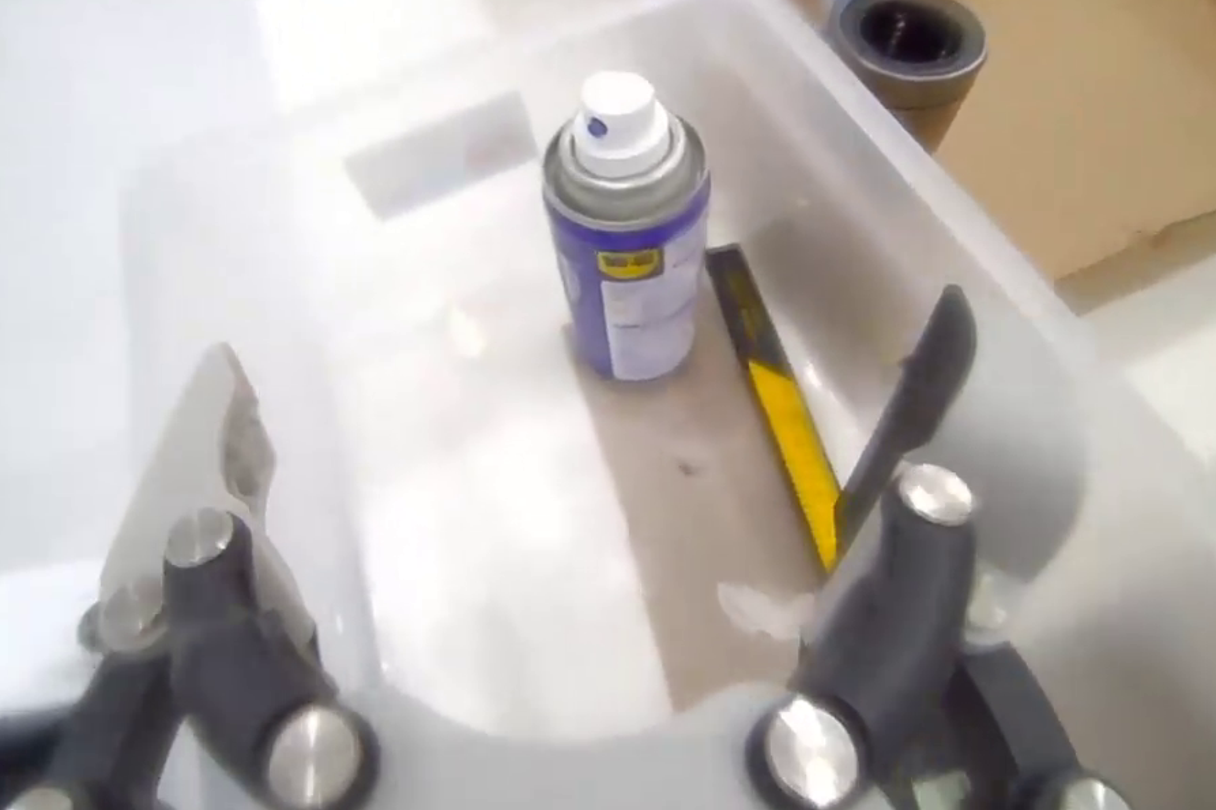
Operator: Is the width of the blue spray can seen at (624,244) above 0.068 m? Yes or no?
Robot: No
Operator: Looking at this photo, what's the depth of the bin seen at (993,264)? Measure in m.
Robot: Around 0.140 m.
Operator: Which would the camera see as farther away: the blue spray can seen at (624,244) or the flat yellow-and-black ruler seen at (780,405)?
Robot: The flat yellow-and-black ruler sits farther back.
